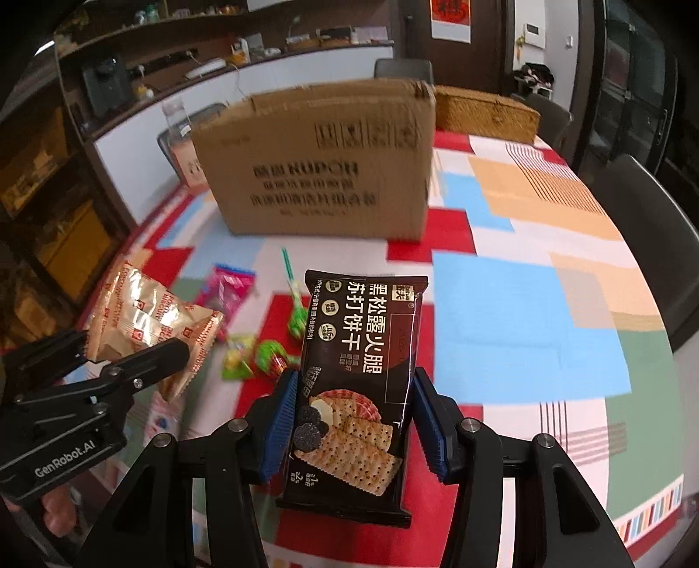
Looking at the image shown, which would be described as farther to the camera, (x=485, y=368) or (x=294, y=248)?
(x=294, y=248)

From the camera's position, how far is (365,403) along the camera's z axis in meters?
0.108

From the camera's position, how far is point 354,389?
0.364 ft

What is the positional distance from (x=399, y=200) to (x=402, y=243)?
5.6 centimetres

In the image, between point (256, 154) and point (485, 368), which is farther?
point (256, 154)

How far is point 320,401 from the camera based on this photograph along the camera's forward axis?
109 millimetres

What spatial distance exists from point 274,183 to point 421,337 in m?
0.200

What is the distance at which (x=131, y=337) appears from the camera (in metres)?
0.111

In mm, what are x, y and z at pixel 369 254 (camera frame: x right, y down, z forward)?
(17, -48, 276)

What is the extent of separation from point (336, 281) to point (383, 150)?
135 mm

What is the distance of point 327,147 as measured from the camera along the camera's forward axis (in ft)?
0.659

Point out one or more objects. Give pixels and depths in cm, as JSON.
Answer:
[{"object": "table", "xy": [524, 327], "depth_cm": 20.9}, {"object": "wicker basket", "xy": [485, 114], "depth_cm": 43.6}, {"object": "pink packet", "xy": [227, 284], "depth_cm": 23.5}, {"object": "green lollipop", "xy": [297, 314], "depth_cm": 21.2}, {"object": "colourful tablecloth", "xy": [524, 306], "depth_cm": 22.1}, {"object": "dark soda cracker packet", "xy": [358, 384], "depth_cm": 11.2}]

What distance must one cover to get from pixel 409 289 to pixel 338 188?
15.2 centimetres

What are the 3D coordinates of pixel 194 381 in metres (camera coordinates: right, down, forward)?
(-0.144, 0.073, 0.206)

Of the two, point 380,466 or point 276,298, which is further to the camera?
point 276,298

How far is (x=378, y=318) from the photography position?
123 millimetres

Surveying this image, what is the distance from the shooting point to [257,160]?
21.9cm

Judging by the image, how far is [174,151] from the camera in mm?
341
